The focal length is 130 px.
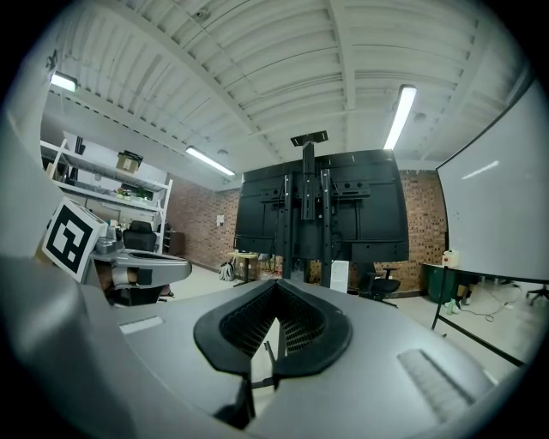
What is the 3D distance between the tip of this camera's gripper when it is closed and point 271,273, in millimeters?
2431

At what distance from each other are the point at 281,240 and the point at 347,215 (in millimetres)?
417

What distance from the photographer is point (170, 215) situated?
4998mm

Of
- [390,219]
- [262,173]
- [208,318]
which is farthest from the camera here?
[262,173]

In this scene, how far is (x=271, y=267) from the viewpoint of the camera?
2301mm

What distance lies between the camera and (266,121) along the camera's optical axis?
5.890 ft

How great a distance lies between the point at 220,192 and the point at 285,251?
3.700 metres

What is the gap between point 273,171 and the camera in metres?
0.976

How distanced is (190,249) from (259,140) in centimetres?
418.5

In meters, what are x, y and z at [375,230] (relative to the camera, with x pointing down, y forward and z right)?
(0.067, 0.588, 0.531)

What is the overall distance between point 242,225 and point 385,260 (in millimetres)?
958

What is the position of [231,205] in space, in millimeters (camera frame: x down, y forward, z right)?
(-347, 3517, -1241)

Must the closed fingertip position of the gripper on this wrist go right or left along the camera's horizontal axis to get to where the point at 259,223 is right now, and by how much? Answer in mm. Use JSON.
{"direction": "left", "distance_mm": 108}

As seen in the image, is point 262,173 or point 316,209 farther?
point 262,173

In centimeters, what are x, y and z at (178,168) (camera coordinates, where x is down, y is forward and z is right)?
(-118.6, 258.6, -232.3)

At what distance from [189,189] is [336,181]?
5.595 m

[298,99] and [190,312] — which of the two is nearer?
[190,312]

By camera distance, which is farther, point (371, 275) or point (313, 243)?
point (371, 275)

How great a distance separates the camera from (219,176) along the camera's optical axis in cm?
367.8

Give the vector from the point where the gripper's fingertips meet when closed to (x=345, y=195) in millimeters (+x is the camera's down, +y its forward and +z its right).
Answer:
(-166, 511, 368)

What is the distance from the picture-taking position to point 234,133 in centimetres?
202.1

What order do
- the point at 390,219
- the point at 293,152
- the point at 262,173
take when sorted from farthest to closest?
the point at 293,152
the point at 262,173
the point at 390,219

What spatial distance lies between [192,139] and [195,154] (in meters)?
0.499

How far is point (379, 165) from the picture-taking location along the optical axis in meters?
0.627

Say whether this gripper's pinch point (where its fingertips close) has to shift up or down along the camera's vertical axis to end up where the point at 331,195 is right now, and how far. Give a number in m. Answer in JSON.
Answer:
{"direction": "up", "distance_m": 0.163}

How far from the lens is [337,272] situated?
1.859m

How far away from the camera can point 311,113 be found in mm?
1581
